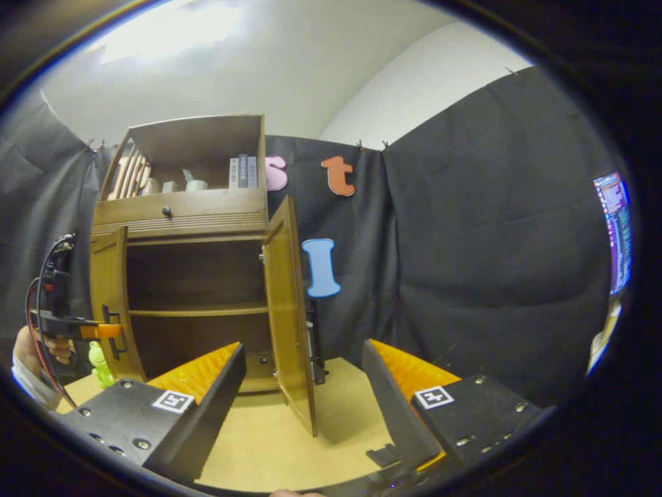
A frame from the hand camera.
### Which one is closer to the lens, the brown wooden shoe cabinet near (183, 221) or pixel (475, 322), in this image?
brown wooden shoe cabinet near (183, 221)

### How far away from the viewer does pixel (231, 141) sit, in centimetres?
81.7

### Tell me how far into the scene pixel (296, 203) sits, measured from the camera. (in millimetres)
1107

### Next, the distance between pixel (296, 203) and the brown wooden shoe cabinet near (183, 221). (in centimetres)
67.3

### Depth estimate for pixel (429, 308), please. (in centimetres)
99.8

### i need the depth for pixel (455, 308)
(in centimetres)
87.1

